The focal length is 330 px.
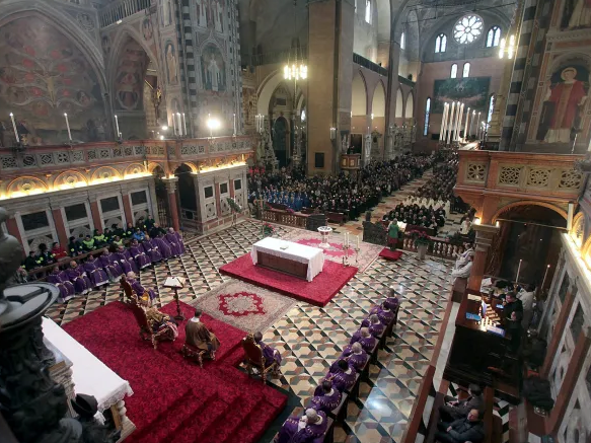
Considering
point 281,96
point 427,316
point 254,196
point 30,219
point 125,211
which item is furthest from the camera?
point 281,96

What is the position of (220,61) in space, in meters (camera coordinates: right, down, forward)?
(-3.97, -8.46, 17.17)

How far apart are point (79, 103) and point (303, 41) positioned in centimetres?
1783

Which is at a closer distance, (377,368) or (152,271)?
(377,368)

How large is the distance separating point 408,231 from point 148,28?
16322 millimetres

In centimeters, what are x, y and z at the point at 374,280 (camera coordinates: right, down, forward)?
(284, 211, 1180)

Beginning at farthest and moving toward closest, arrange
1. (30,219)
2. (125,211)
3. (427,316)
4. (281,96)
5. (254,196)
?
(281,96), (254,196), (125,211), (30,219), (427,316)

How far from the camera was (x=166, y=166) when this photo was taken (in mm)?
14454

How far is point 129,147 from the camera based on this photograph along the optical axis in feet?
46.2

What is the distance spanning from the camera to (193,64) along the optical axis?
51.2ft

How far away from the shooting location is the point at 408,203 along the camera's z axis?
1924 cm

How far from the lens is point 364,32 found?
30.3 meters

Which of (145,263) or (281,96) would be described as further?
(281,96)

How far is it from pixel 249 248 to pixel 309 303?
5.09 m

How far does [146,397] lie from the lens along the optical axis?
6.31 meters

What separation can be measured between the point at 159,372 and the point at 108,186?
31.7 feet

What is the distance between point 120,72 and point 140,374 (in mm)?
18988

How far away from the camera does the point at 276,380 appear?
290 inches

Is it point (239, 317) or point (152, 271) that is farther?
point (152, 271)

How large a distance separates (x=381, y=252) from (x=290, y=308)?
5.42 m

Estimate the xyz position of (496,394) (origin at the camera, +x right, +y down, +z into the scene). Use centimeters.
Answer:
(445, 385, 735)

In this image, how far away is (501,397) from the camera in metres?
7.26

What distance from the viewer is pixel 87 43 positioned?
18408 millimetres
